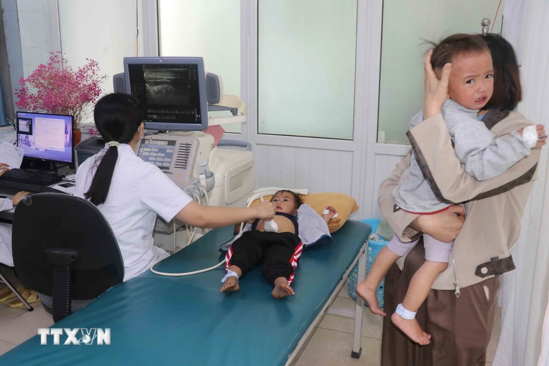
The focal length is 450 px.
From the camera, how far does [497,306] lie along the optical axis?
2762mm

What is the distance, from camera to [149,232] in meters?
1.84

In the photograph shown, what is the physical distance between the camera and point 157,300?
1516mm

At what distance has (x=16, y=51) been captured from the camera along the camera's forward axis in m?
3.41

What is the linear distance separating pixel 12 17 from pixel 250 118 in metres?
1.91

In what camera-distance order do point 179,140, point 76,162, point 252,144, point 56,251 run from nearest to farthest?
1. point 56,251
2. point 179,140
3. point 76,162
4. point 252,144

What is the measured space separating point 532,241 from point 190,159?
1499 millimetres

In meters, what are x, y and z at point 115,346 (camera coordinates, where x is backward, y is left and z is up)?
(-1.26, 0.44, -0.45)

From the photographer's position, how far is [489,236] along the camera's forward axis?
1148 mm

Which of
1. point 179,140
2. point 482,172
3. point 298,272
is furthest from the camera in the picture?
point 179,140

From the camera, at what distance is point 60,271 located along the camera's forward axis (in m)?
1.52

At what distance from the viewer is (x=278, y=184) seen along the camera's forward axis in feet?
11.8

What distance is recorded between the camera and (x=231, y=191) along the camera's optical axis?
244 cm

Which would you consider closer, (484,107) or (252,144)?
(484,107)

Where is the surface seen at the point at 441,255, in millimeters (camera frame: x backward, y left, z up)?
(-1256, -462, -200)

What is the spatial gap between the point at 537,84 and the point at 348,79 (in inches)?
63.6

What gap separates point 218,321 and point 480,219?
0.81m

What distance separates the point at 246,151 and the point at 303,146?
87 cm

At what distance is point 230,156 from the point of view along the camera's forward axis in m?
2.54

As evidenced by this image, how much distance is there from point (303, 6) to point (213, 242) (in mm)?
2022

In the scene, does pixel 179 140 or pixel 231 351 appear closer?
pixel 231 351

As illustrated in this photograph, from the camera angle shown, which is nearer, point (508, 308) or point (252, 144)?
point (508, 308)

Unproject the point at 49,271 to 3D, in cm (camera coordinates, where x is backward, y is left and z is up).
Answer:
(-156, 77, -31)
